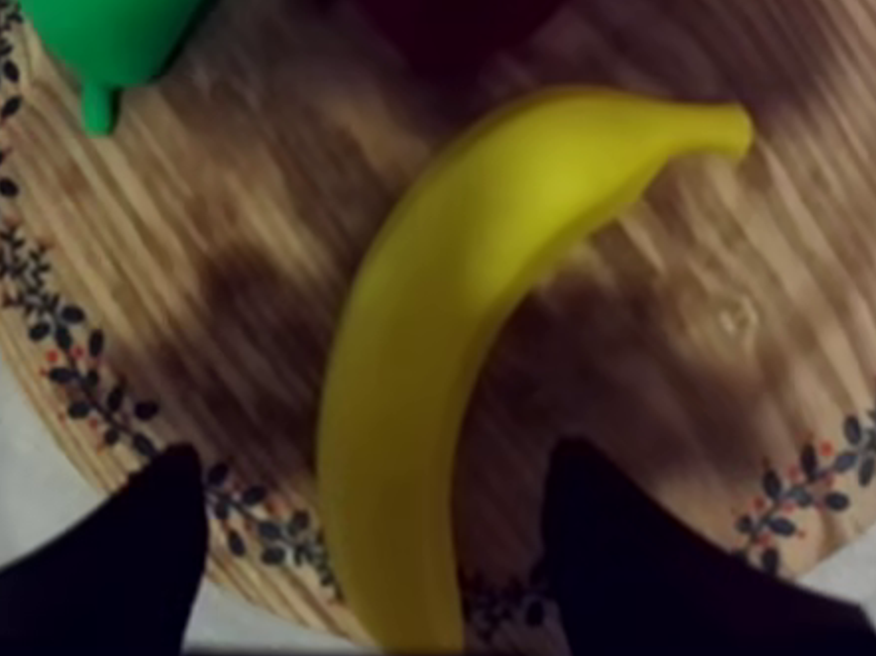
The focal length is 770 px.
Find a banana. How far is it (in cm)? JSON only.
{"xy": [478, 264], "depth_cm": 15.0}
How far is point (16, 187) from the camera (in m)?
0.19
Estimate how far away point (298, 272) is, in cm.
18.8
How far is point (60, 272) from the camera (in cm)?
19.2
